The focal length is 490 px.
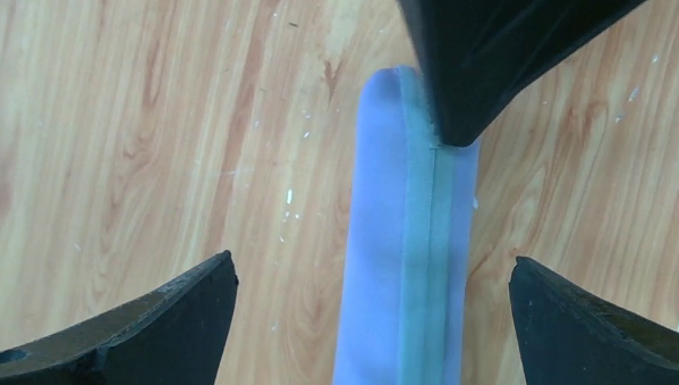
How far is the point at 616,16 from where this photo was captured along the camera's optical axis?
0.406ft

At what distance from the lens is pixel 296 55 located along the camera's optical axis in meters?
0.305

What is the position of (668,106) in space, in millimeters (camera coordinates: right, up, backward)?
(139, 37, -196)

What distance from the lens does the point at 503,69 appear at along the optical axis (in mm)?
141

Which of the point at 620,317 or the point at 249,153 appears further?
the point at 249,153

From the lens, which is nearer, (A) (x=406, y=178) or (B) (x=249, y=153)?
(A) (x=406, y=178)

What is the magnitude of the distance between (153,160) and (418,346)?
0.880 ft

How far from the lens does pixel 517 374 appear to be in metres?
0.221

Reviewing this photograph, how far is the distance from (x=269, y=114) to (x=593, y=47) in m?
0.187

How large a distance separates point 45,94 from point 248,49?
9.34 inches

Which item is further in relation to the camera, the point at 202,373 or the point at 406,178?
the point at 406,178

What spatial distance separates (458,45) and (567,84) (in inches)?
4.56

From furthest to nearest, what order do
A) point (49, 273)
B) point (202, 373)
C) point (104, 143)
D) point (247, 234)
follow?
point (49, 273), point (104, 143), point (247, 234), point (202, 373)

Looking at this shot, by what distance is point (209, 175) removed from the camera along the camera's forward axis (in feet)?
1.109

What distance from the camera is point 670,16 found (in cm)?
19.8

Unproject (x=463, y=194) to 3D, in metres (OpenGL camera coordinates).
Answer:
(0.046, -0.001, -0.178)

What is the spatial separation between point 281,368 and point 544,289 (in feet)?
0.702

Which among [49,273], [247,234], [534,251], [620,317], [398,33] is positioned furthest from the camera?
[49,273]

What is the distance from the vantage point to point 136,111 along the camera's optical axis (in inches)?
15.13

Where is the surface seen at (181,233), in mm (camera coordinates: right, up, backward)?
(-109, -29, -349)

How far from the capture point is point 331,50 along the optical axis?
0.291 meters

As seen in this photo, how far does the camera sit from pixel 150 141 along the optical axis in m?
0.373

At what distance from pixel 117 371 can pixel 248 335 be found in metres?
0.236
